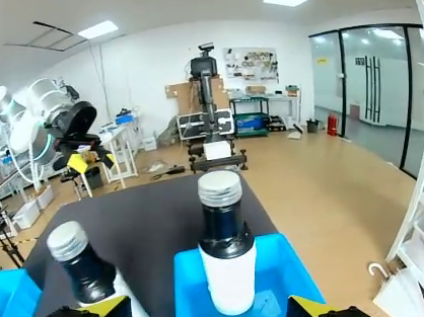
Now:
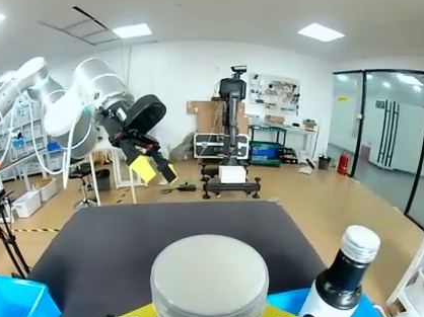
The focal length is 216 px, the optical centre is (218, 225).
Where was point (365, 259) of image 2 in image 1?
[223, 203]
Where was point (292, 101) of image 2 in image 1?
[271, 70]
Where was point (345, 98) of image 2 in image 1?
[324, 60]
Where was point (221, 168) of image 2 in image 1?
[205, 146]
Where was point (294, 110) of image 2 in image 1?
[274, 78]
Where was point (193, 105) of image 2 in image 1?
[171, 89]
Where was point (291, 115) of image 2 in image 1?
[272, 84]
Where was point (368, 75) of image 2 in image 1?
[344, 34]
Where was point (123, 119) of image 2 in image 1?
[62, 127]
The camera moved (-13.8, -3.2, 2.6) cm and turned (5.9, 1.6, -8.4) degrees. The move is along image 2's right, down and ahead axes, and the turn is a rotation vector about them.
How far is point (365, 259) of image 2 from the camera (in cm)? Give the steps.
Match in image 1: (223, 203)
Lens distortion: too large to triangulate
Depth ≈ 16.6 cm
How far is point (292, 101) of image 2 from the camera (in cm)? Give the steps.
Match in image 1: (271, 70)
Lens distortion: too large to triangulate
Depth ≈ 372.5 cm
